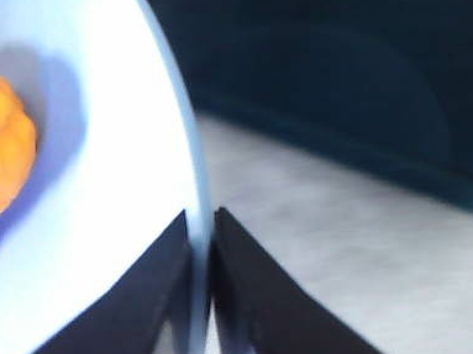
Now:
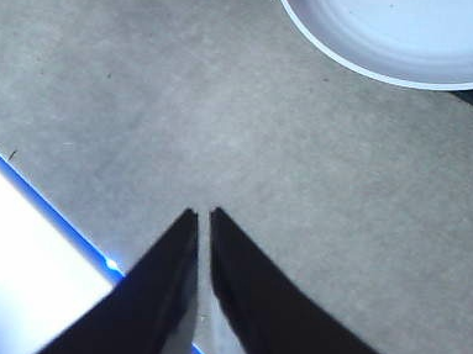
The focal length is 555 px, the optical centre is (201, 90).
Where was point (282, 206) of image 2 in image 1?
out of view
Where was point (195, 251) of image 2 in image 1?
on the gripper
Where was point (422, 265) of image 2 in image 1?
out of view
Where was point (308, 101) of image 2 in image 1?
hidden
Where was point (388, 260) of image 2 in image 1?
out of view
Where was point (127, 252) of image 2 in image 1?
out of view
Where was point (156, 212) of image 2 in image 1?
out of view
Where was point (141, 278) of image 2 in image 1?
on the gripper
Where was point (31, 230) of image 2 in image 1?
out of view
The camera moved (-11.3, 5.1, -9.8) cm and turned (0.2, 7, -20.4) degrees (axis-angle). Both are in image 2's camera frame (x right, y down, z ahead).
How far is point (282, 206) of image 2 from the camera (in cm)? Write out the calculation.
In image 1: out of view, so can't triangulate
Depth by eye: about 33.1 cm
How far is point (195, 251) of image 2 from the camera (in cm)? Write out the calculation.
In image 1: it moves with the camera, so can't triangulate
Depth by eye: about 10.3 cm
